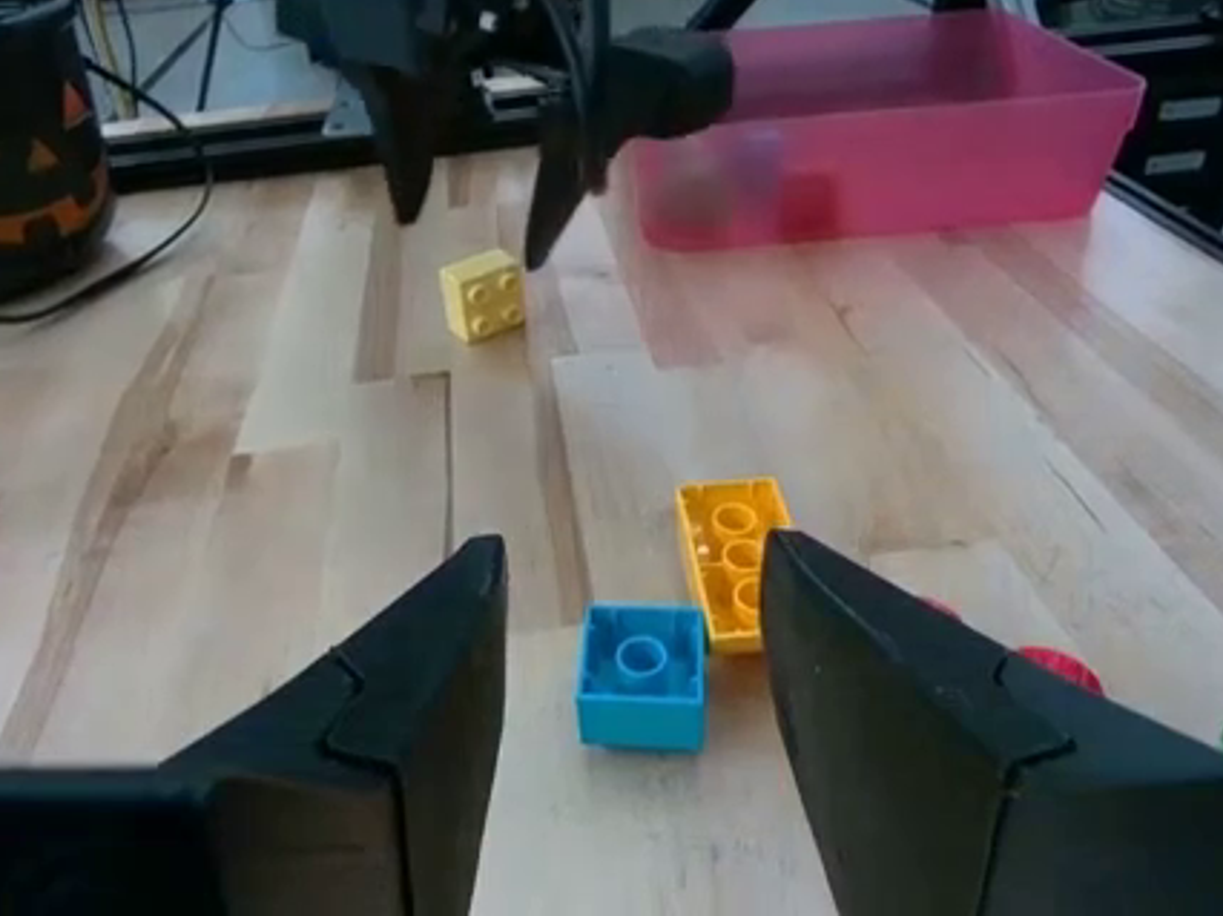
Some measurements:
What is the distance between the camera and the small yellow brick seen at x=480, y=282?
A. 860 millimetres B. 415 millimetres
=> B
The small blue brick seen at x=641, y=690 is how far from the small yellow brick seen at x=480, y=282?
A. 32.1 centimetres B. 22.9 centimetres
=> B
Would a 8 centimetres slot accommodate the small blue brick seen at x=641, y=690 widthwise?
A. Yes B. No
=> A
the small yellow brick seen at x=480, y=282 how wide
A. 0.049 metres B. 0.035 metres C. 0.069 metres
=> B
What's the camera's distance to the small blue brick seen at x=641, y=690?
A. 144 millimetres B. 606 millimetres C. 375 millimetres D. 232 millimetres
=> D
